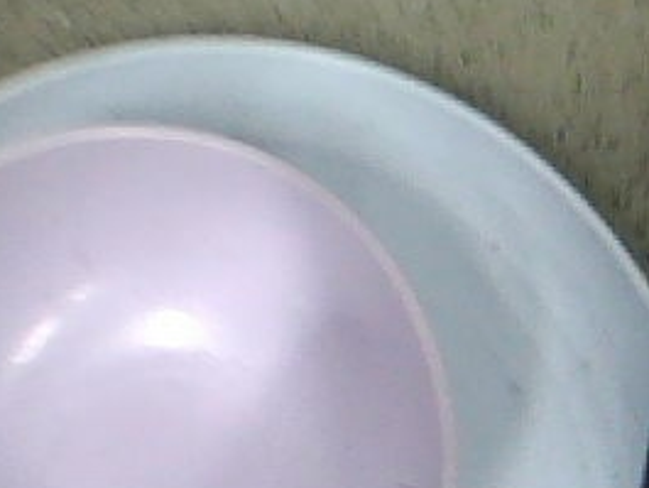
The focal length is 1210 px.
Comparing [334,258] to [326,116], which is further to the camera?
[326,116]

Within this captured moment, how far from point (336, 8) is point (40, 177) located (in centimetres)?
10.8

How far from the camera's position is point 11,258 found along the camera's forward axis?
0.264 metres

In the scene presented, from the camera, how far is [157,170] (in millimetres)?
255

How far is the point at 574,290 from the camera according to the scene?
270 mm

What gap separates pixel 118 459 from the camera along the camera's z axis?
26.7 centimetres

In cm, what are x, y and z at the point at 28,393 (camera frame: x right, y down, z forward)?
(-6.6, 3.4, 27.2)

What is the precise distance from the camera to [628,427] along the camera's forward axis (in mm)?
259

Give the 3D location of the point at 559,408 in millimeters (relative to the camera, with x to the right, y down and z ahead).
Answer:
(51, 35, 267)

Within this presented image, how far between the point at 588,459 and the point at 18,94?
155 millimetres

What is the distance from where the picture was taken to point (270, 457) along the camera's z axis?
268mm

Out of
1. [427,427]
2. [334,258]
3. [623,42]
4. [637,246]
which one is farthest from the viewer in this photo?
[623,42]

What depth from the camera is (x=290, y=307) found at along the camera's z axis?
0.871ft

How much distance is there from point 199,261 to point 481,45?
0.102m

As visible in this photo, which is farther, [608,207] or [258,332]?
[608,207]

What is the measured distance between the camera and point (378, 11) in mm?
325

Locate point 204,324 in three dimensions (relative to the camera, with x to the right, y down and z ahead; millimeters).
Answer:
(-27, 18, 275)

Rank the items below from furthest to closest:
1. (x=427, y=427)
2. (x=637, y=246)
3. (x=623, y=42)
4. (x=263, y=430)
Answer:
(x=623, y=42)
(x=637, y=246)
(x=263, y=430)
(x=427, y=427)

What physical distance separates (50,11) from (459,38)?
0.373 feet

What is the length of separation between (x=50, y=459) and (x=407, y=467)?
81 mm

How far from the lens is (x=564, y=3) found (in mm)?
321

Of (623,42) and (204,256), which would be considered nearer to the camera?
(204,256)
